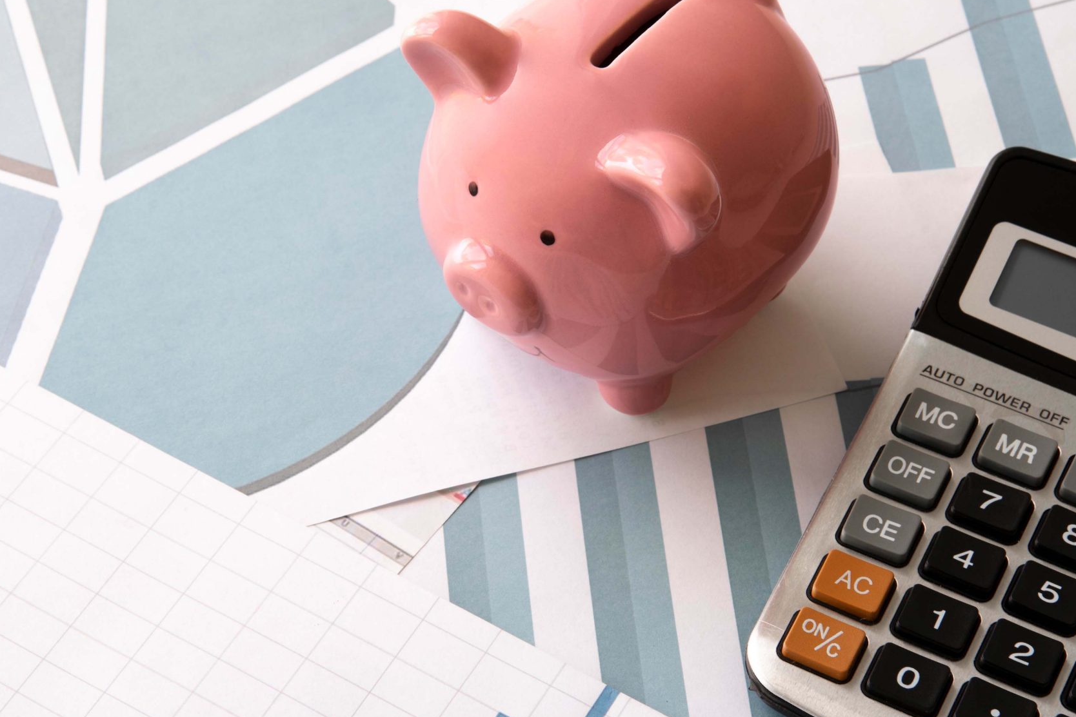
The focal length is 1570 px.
How far from the piggy bank coin slot at x=638, y=24 is the piggy bank ear at x=666, y=183?
(A) 3.3cm
(B) 2.3cm
(C) 1.6cm
(D) 4.7cm
D
If you measured straight from the pink piggy bank at x=623, y=168 to pixel x=646, y=298 with a ruler, what would you get?
(A) 7.8cm
(B) 37.9cm
(C) 17.2cm
(D) 3.6cm
D
Calculate the distance from pixel x=542, y=716 to pixel x=62, y=630.
(A) 7.0cm
(B) 4.1cm
(C) 2.4cm
(D) 12.1cm
D
From where this photo was taken, how far away is the pink piggy bank?
(A) 22.6cm
(B) 32.9cm
B
